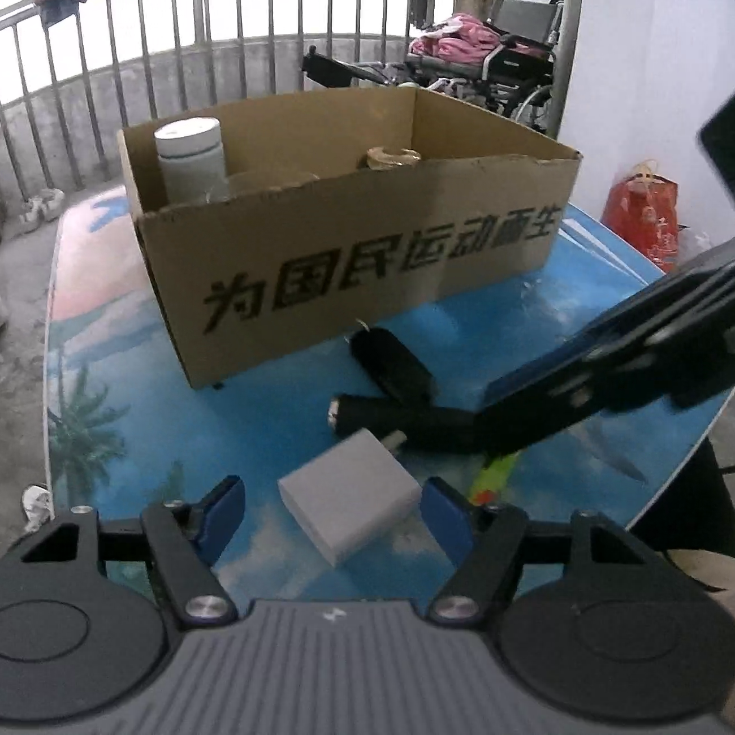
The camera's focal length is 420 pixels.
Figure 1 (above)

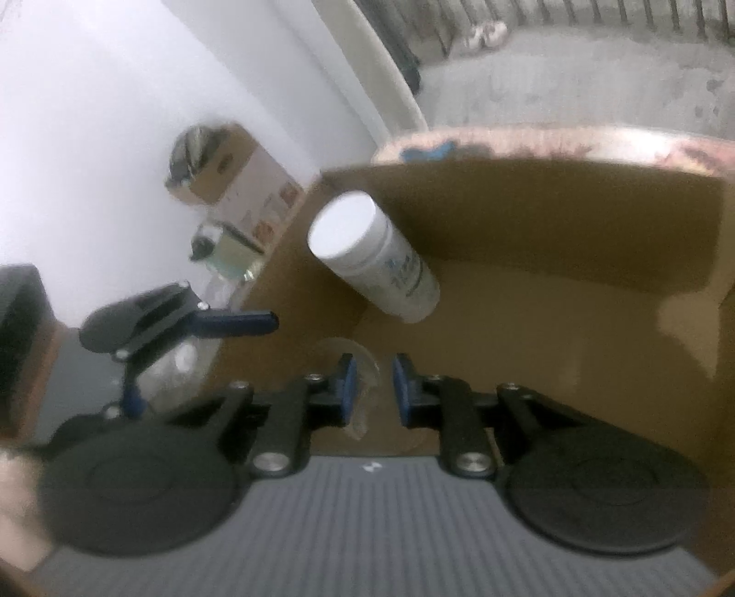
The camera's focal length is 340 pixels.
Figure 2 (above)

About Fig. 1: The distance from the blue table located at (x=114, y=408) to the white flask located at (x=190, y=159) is 0.19 metres.
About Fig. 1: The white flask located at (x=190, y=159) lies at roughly 0.27 metres from the camera.
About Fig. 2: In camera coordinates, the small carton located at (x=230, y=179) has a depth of 1.12 metres.
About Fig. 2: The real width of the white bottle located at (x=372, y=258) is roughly 0.05 metres.
